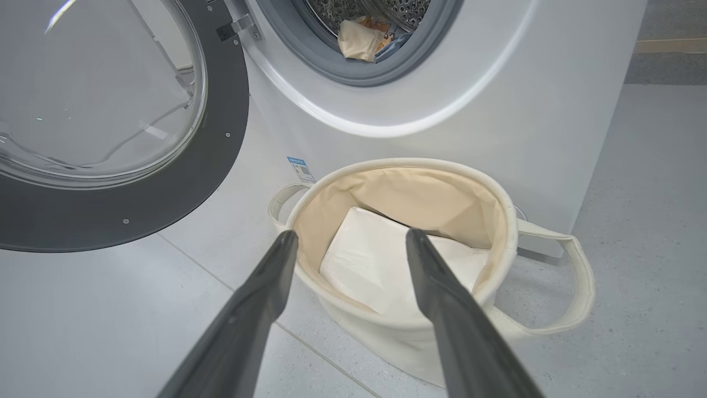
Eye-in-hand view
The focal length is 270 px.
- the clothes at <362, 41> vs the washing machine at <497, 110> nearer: washing machine
